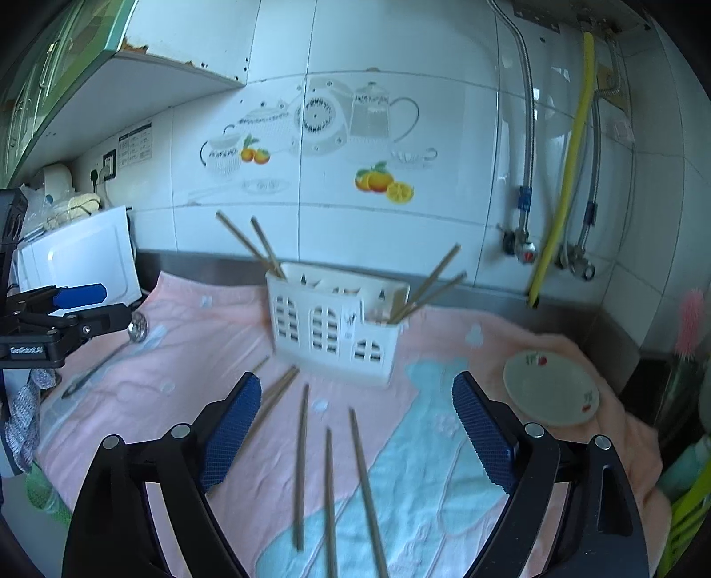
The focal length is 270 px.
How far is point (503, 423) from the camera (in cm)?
7.2
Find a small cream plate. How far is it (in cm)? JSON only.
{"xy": [549, 388], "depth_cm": 36.1}
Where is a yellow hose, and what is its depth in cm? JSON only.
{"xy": [534, 290], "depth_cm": 43.0}
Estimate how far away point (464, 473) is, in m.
0.255
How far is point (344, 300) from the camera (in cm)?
33.6
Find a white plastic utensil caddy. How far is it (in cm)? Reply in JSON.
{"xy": [329, 315], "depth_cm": 35.3}
